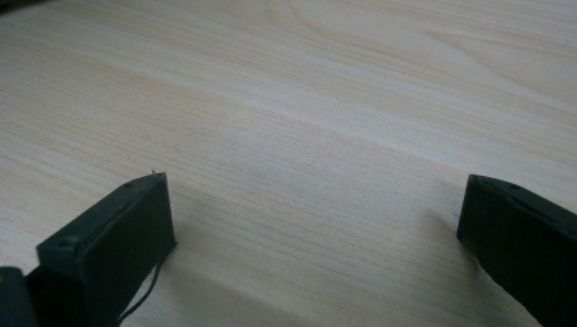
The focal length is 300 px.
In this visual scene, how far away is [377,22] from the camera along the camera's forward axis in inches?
5.63

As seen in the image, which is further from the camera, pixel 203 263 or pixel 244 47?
pixel 244 47

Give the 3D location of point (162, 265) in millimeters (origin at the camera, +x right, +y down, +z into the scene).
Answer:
(-39, 32, 92)

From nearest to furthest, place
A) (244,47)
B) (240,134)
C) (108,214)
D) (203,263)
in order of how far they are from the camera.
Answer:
(108,214) < (203,263) < (240,134) < (244,47)

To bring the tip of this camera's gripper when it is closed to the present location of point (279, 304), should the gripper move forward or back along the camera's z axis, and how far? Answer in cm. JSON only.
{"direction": "back", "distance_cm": 2.5}

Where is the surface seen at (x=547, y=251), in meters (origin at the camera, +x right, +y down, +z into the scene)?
(0.052, 0.018, 0.059)

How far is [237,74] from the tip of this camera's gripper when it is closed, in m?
0.06

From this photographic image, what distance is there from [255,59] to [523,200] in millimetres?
109

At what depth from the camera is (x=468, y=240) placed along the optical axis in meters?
0.09

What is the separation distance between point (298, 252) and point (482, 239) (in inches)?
2.00

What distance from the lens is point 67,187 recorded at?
4.12 inches

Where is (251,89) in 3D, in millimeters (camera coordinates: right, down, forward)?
(-16, -31, 124)

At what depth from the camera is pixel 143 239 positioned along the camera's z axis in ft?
0.23

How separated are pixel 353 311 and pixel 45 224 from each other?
104 millimetres

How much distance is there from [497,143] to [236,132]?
10.0 cm

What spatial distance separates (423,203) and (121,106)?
12.2 centimetres

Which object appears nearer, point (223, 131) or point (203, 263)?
point (203, 263)

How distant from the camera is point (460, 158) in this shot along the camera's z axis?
0.357 ft

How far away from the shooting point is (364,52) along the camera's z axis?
0.439 ft

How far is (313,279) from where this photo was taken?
90 mm

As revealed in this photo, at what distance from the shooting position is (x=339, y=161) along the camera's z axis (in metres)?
0.11

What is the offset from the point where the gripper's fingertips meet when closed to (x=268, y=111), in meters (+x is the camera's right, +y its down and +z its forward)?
(-0.017, -0.028, 0.007)

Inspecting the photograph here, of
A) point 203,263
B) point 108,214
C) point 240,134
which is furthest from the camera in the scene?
point 240,134

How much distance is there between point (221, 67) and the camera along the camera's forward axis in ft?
0.43

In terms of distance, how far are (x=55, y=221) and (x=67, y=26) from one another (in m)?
0.10

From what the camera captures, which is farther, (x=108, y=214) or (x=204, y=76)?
(x=204, y=76)

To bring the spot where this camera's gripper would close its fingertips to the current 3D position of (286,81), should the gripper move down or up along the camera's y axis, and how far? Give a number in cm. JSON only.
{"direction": "up", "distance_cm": 4.2}
